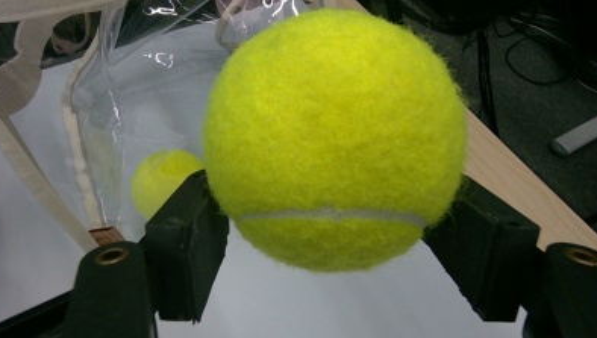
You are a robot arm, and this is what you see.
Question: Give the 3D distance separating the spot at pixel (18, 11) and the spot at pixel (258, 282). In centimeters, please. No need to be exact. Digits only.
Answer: 23

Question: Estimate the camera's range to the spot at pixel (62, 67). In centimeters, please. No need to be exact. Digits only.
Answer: 39

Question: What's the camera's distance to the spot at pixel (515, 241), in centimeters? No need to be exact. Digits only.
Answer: 7

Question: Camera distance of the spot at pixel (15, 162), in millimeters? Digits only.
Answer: 187

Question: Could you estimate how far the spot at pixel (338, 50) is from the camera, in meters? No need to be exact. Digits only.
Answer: 0.06

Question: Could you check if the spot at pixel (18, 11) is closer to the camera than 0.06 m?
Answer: no

